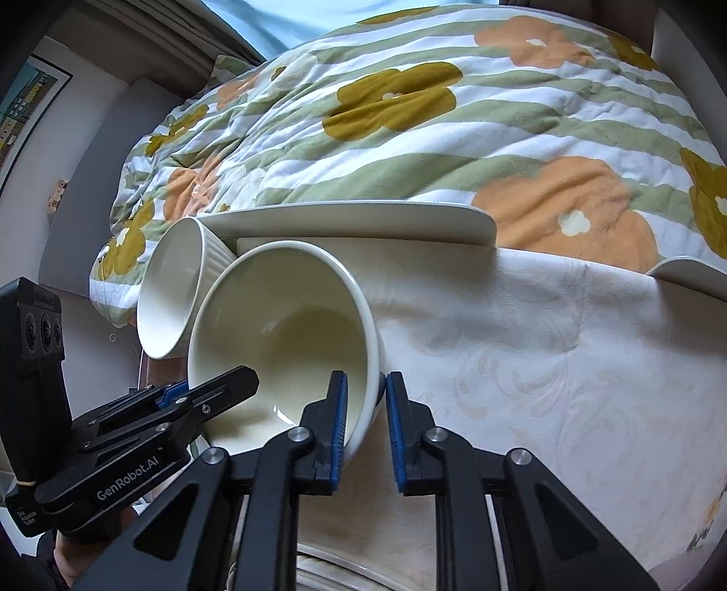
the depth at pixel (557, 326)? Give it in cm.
11.8 cm.

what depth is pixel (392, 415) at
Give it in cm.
8.5 cm.

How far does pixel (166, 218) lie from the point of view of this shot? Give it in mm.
636 mm.

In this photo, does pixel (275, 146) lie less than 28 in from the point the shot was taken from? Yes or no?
Yes.

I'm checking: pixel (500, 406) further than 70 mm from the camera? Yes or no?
Yes.

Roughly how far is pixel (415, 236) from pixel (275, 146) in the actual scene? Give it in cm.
55.1 cm.

